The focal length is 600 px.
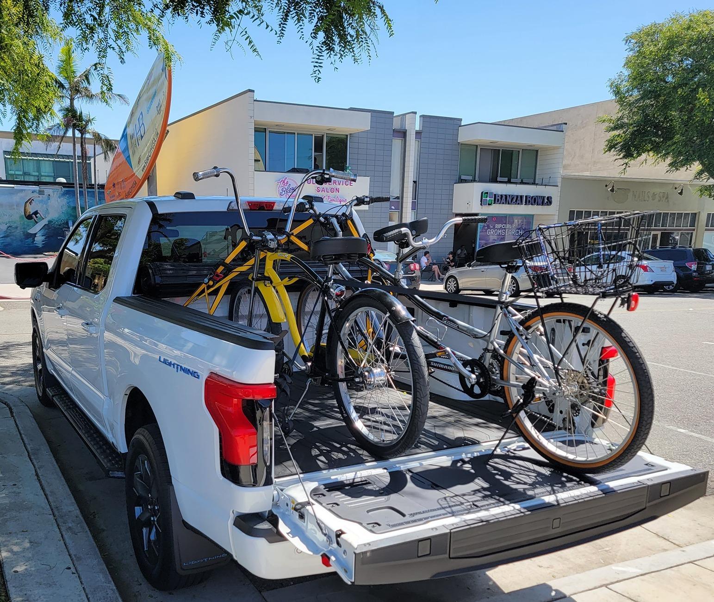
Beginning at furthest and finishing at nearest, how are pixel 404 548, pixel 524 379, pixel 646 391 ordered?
pixel 524 379 > pixel 646 391 > pixel 404 548

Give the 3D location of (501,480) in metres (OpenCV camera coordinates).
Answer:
(0.69, 0.85, 2.84)

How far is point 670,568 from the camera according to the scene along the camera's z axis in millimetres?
3594

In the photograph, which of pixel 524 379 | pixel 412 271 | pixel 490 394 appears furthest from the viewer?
pixel 412 271

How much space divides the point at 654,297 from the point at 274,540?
2220 centimetres

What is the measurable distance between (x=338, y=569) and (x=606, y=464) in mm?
1459

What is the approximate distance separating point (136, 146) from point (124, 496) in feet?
24.7

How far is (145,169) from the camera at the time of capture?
920 centimetres

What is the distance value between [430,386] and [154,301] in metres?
2.19

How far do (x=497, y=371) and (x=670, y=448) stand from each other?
133 inches

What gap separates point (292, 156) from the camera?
87.8 feet

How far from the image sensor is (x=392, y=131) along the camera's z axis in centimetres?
2897

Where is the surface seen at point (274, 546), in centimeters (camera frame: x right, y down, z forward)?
(-32, 94, 228)

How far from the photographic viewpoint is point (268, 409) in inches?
94.6

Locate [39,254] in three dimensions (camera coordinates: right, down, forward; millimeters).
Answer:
(-19171, -2781, 36094)

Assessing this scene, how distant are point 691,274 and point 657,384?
18271 millimetres

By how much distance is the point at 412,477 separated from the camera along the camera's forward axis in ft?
9.24

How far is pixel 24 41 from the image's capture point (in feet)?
27.4

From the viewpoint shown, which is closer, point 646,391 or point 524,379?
point 646,391

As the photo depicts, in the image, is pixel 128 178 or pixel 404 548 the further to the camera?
pixel 128 178

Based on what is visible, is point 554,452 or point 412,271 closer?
point 554,452

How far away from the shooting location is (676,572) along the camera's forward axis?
3547 millimetres

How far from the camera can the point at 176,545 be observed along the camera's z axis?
278cm
